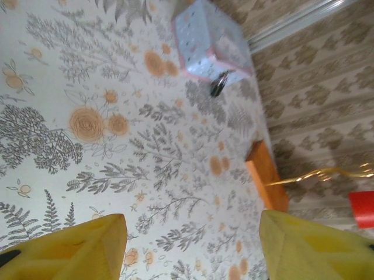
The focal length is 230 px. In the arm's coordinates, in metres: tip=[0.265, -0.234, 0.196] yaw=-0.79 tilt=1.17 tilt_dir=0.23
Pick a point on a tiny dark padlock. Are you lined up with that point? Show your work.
Tiny dark padlock: pixel (219, 83)
Going straight down, the gripper lands at: (34, 238)
Gap right in the image ≈ 0.264 m
Gap up in the image ≈ 0.312 m
Image right, in the arm's axes = (cos(yaw), sin(yaw)) = (cos(-0.79), sin(-0.79)) = (0.704, -0.710)
Image up, in the arm's axes = (-sin(yaw), cos(yaw)) = (0.710, 0.704)
Move = gap right × image right + gap up × image up = 0.264 × (0.704, -0.710) + 0.312 × (0.710, 0.704) = (0.407, 0.032) m
New position = tip + move = (0.265, -0.234) + (0.407, 0.032) = (0.672, -0.202) m
Length of the move = √(0.407² + 0.032²) = 0.408 m
Lined up (within 0.02 m)? 0.408 ≥ 0.02, so no
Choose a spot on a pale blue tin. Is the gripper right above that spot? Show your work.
Pale blue tin: pixel (213, 43)
Going straight down, the gripper lands at: (34, 238)
Gap right in the image ≈ 0.176 m
Gap up in the image ≈ 0.321 m
Image right, in the arm's axes = (cos(yaw), sin(yaw)) = (cos(-0.79), sin(-0.79)) = (0.704, -0.710)
Image up, in the arm's axes = (-sin(yaw), cos(yaw)) = (0.710, 0.704)
Move = gap right × image right + gap up × image up = 0.176 × (0.704, -0.710) + 0.321 × (0.710, 0.704) = (0.352, 0.101) m
New position = tip + move = (0.265, -0.234) + (0.352, 0.101) = (0.617, -0.133) m
Length of the move = √(0.352² + 0.101²) = 0.366 m
Lined up (within 0.02 m)? 0.366 ≥ 0.02, so no
